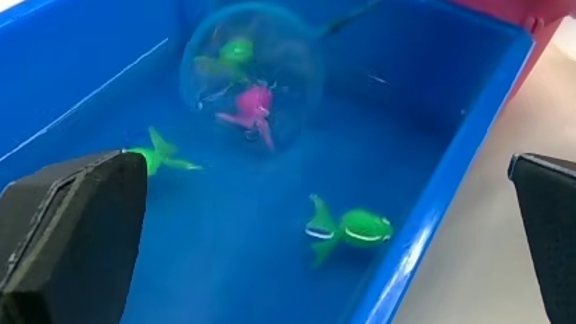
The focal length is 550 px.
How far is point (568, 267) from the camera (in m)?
0.082
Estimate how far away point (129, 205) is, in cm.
8.9
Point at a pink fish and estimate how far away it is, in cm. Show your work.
Location: (253, 103)
Edges: (247, 128), (270, 91)
Apparent size = √((270 − 247)² + (128 − 91)²) = 44 px
Real size ≈ 2.3 cm
Depth = focal length × real size / apparent size = 550 × 2.3 / 44 = 28.8 cm
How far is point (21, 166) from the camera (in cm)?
25.3
